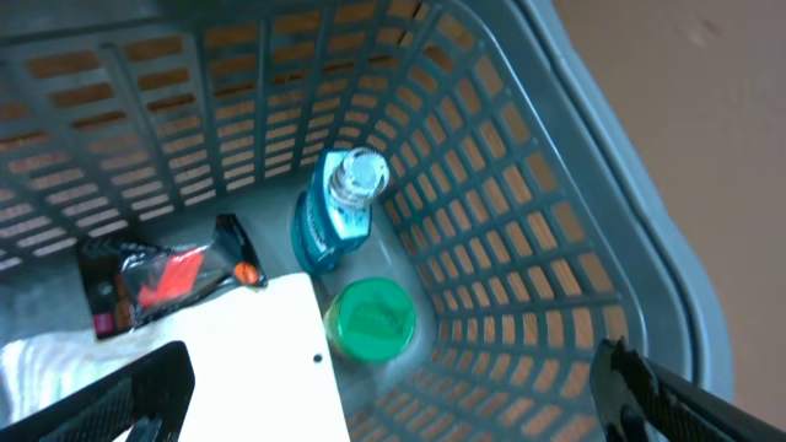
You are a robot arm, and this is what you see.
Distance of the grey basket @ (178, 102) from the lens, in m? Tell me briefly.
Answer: It's about 0.228 m away.
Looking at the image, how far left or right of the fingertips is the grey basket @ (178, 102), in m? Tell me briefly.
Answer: About 0.124 m to the left.
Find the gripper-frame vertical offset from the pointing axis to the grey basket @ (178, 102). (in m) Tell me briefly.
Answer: Nudge it 0.034 m up.
